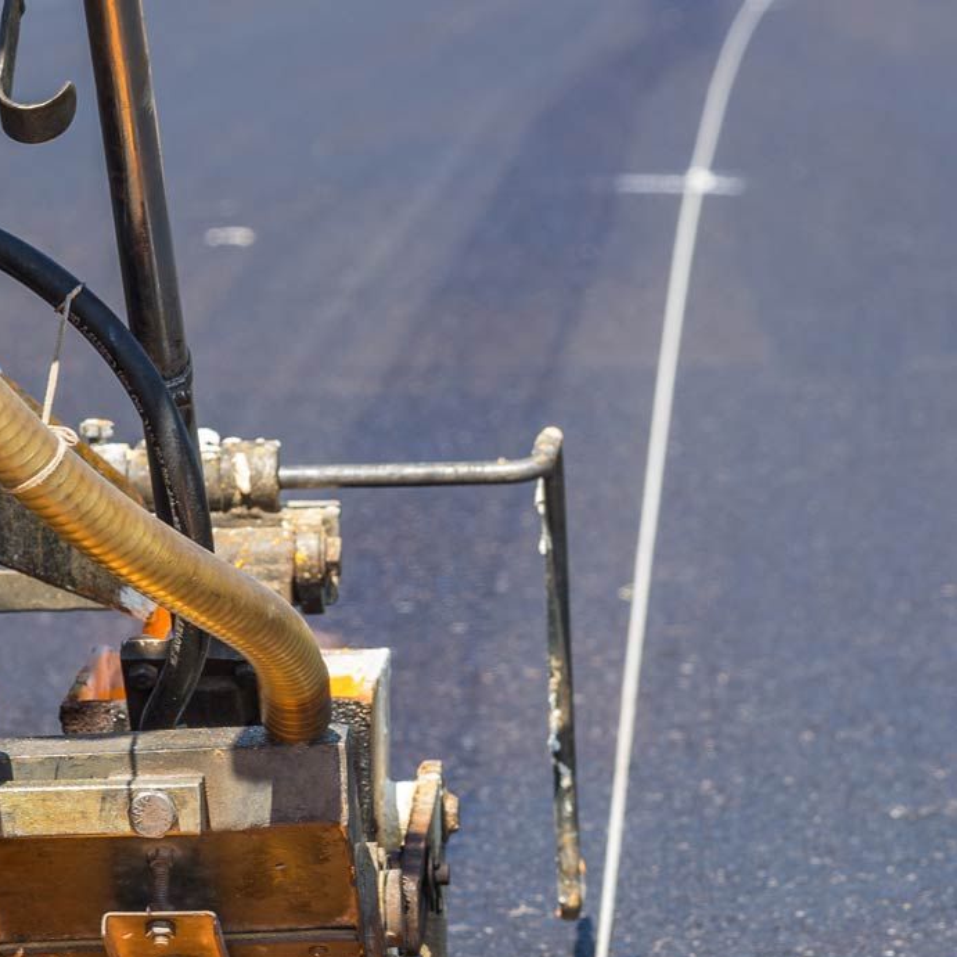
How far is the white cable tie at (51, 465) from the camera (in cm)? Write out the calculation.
Edge pixels: (64, 427), (22, 500)
True span ≈ 9.5 cm
Span in pixels = √((64 − 22)² + (500 − 427)²) = 84 px
Focal length ≈ 5130 px
Depth = focal length × true span / span in pixels = 5130 × 9.5 / 84 = 580.2 cm
